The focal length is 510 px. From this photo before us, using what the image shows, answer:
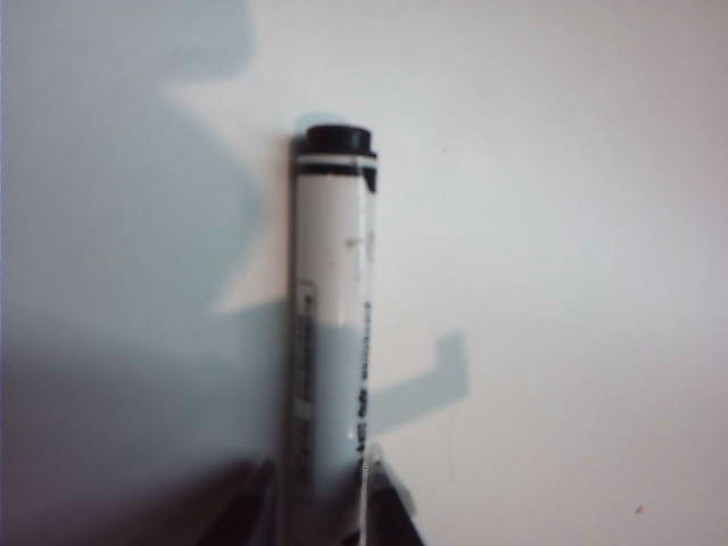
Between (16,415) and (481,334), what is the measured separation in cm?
10.2

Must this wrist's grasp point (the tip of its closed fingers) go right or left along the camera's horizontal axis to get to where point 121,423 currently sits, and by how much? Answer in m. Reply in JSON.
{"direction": "left", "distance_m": 0.036}

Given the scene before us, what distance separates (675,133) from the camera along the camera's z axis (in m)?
0.169

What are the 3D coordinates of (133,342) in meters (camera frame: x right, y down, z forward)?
(-0.043, 0.012, 0.093)

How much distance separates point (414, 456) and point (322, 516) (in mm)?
35

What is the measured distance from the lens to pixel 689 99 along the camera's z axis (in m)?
0.171

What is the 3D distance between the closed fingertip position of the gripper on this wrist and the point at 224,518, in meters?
0.020

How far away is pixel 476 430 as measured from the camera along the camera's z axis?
14.0 centimetres

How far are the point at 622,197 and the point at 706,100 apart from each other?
0.177 feet

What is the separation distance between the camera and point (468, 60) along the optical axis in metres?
0.123

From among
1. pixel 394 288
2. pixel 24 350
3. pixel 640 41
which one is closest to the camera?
pixel 24 350

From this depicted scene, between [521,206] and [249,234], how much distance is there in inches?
2.93

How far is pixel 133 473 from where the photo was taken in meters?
0.096

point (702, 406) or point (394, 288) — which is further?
point (702, 406)

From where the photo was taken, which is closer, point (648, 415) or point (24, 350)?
point (24, 350)

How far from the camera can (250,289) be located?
0.337ft

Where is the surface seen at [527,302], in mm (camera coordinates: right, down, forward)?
(43, 8, 144)

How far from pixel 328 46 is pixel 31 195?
60mm

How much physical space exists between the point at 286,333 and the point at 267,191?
0.097ft

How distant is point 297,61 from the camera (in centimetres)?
10.2

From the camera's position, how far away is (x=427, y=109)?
0.119 m

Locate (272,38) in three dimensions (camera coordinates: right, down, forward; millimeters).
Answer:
(-19, -45, 99)

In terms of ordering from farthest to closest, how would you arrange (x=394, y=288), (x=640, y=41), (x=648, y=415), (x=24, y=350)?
(x=648, y=415) > (x=640, y=41) > (x=394, y=288) > (x=24, y=350)

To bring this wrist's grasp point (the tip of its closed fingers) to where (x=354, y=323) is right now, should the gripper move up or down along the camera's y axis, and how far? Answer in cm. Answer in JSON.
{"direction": "up", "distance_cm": 2.8}

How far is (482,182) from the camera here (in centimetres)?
13.0

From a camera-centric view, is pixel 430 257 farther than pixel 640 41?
No

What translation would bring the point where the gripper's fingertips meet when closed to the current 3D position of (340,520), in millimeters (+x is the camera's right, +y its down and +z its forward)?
(3, 11, 8)
